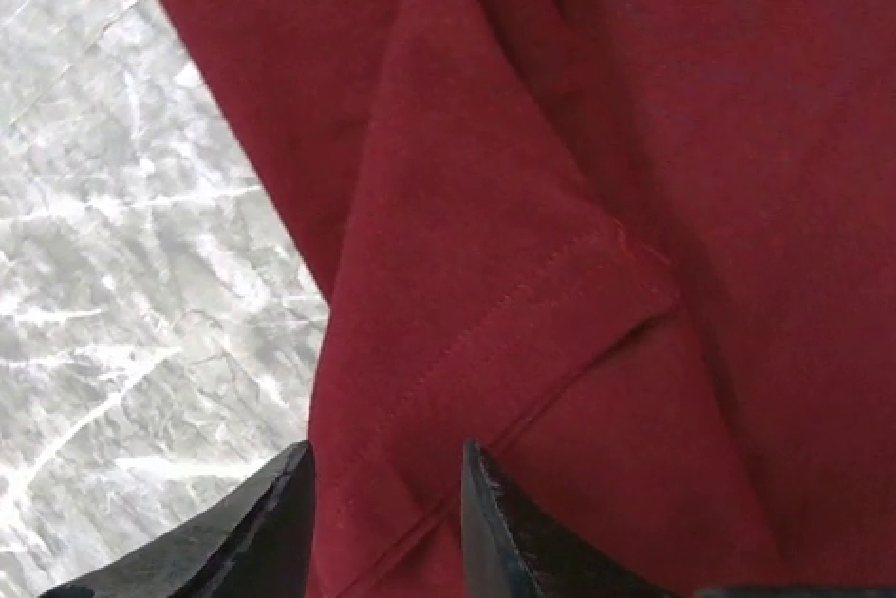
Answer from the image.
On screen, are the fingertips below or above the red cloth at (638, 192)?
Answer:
below
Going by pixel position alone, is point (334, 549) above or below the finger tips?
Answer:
below
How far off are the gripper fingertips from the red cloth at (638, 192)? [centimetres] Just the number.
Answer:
7.6
